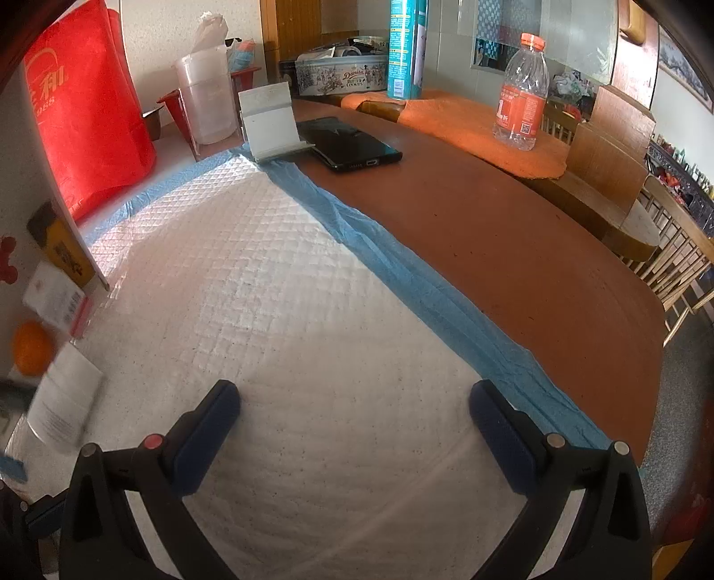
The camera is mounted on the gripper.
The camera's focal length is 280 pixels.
What's the spatial distance between pixel (481, 380) and pixel (449, 427), in centimetres? Format: JSON
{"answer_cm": 2.3}
Give me the direct distance from pixel (584, 360) to pixel (427, 321). Give it in centimetres. Format: JSON
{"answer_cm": 9.7}
Guess how far pixel (481, 380) is from the lens. Give it in centimetres. Format: JSON
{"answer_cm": 9.9}
Given pixel (382, 268) and pixel (427, 321), return the one farther from the camera. Format: JSON
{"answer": "pixel (382, 268)"}
What's the camera depth reading for pixel (449, 427), in centimetres? Format: JSON
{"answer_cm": 9.8}
How far away does pixel (584, 360) sit from the point where this was shot, in centimetres? Format: JSON
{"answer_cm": 11.0}
farther from camera: pixel (403, 530) or pixel (487, 249)? Format: JSON
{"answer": "pixel (487, 249)"}
